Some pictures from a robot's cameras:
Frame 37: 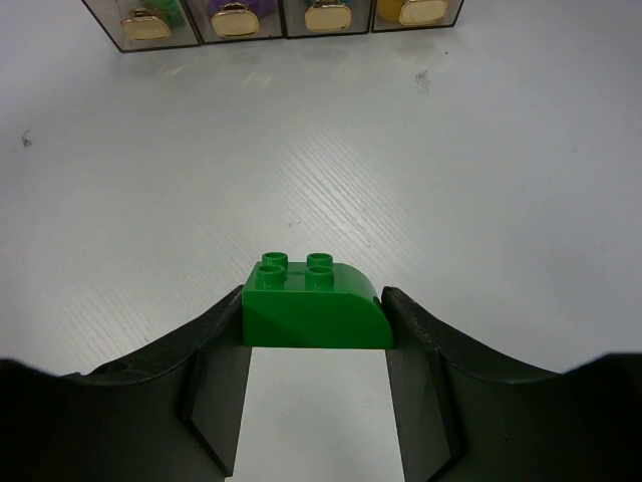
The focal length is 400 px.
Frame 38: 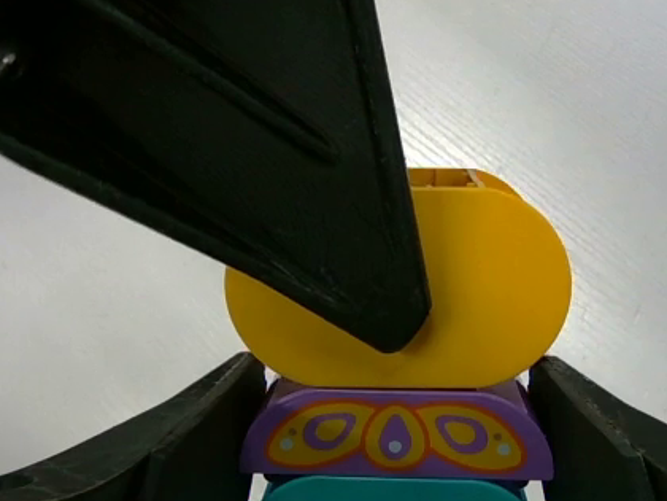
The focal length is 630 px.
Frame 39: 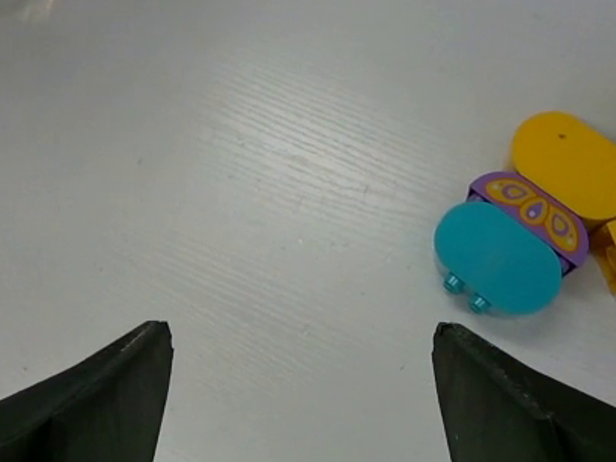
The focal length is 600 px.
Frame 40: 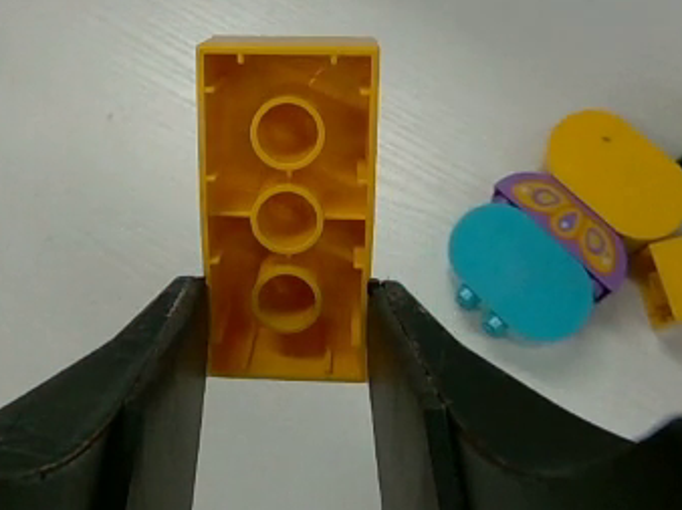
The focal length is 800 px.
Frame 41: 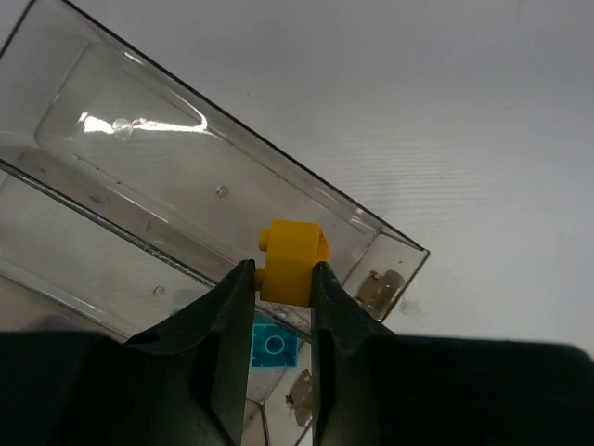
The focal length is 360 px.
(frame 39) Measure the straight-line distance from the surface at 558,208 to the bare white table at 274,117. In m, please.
about 0.163 m
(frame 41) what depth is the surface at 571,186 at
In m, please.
about 0.281 m
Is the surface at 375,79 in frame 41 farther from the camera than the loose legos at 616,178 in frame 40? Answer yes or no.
no
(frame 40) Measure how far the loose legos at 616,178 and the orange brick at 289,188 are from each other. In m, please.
about 0.226 m
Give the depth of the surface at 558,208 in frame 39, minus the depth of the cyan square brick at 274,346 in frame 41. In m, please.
0.042 m
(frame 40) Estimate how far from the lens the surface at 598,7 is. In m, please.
about 0.375 m
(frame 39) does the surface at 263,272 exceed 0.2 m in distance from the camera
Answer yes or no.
yes
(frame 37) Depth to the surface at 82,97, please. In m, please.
about 0.355 m
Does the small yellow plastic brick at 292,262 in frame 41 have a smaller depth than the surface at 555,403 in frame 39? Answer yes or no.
no
